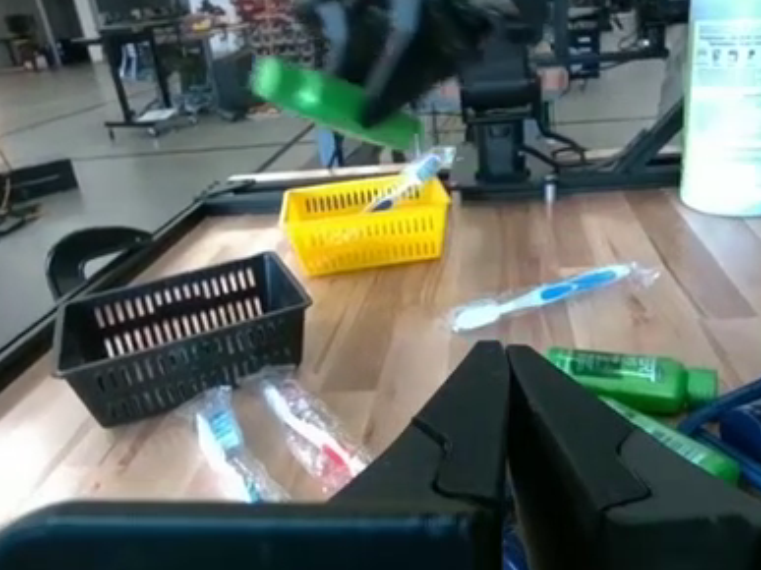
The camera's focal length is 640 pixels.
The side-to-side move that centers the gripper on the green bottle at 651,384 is 10.5 cm right.
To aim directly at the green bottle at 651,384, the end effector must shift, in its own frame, down.
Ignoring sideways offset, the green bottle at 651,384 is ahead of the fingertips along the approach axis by 21.7 cm.
